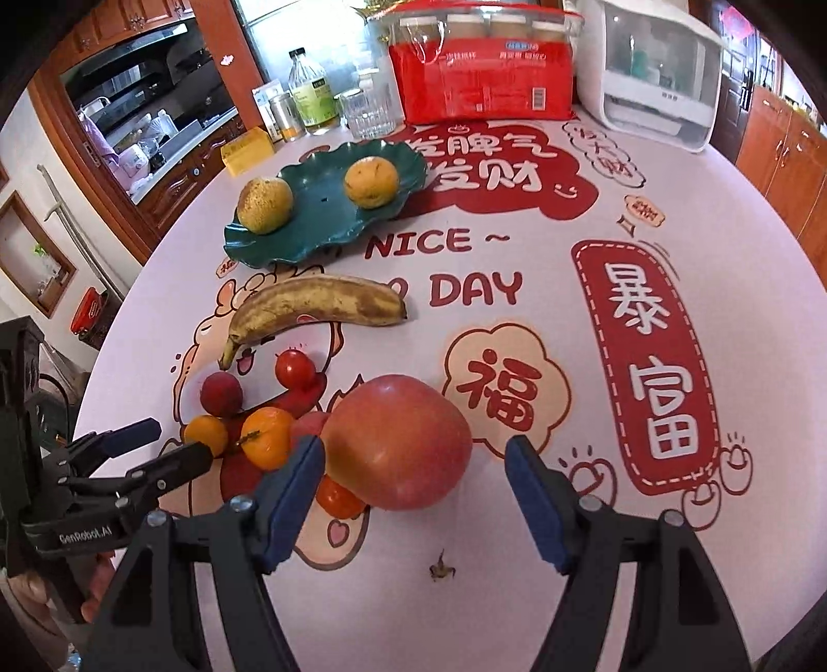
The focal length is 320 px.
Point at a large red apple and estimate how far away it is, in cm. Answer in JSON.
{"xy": [397, 444], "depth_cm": 11.8}
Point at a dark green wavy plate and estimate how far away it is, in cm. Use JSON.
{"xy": [325, 218], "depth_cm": 29.7}
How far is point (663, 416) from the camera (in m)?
0.15
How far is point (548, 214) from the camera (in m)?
0.26
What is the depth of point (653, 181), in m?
0.27
